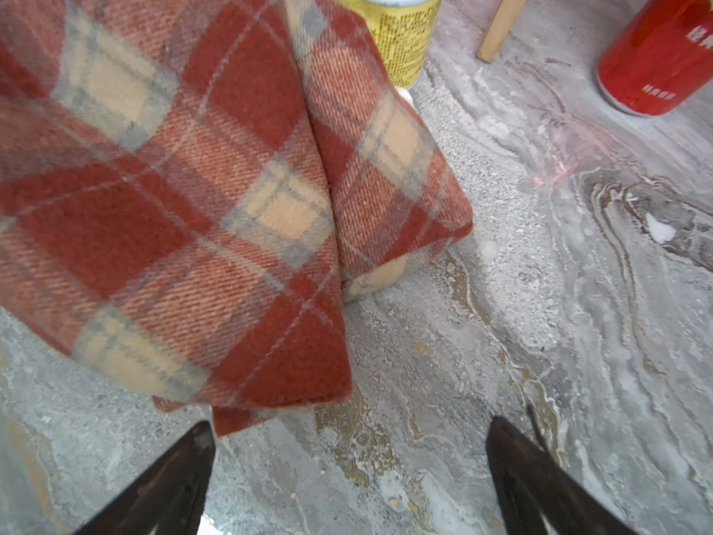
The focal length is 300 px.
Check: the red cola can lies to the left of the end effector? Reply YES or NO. NO
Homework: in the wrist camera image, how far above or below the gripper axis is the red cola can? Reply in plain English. In the eye-in-hand camera, the up/down gap between the gripper's aim and the red cola can is 4.7 inches up.
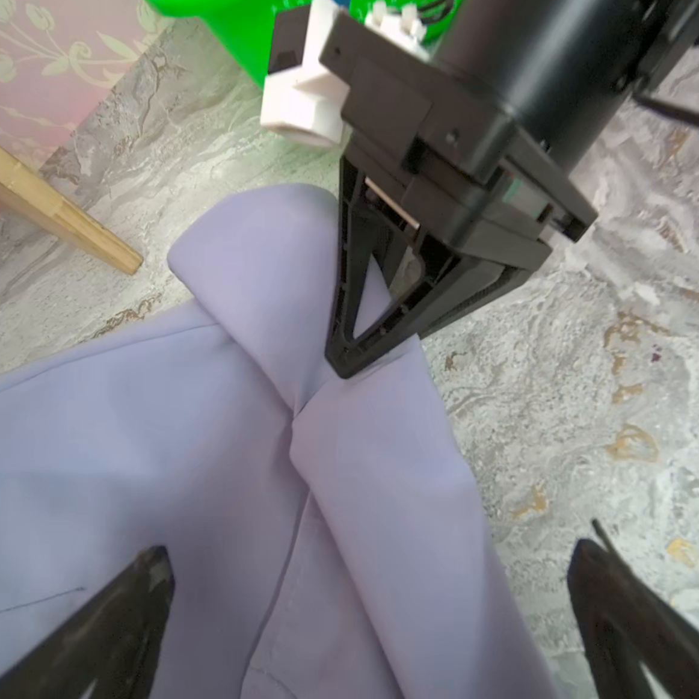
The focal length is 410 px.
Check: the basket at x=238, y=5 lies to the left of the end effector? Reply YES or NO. YES
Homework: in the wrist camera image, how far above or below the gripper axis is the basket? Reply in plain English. In the eye-in-hand camera, the up/down gap between the gripper's aim and the basket is 5.4 inches up.
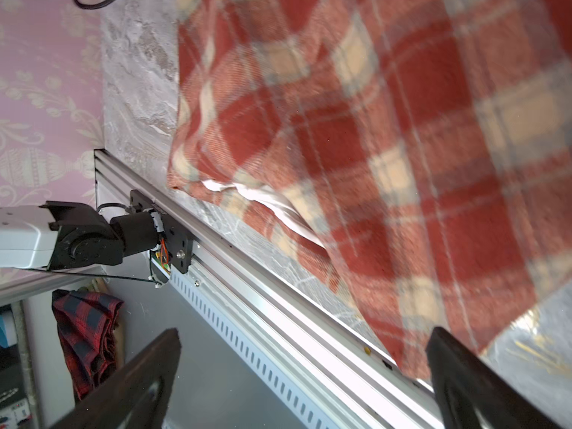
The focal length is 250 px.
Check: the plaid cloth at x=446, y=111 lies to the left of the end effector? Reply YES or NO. NO
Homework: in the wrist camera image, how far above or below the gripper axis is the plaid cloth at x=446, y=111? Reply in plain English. In the eye-in-hand camera, the up/down gap between the gripper's aim and the plaid cloth at x=446, y=111 is 2.5 inches up.
